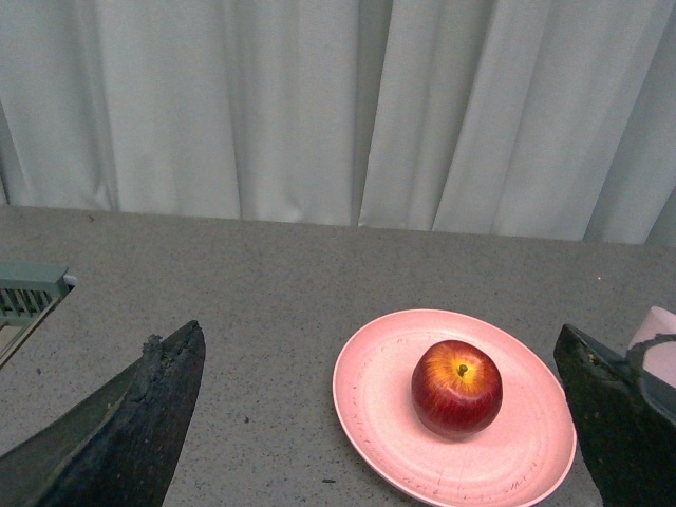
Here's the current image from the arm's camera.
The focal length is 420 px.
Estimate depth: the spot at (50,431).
2.6 inches.
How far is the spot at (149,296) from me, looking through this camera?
20.8 inches.
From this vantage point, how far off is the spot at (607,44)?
22.0 inches.
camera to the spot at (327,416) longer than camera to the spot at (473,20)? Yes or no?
No.
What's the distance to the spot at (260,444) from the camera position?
14.6 inches.
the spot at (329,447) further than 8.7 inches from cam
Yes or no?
Yes.
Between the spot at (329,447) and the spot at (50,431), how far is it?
13.4 inches.
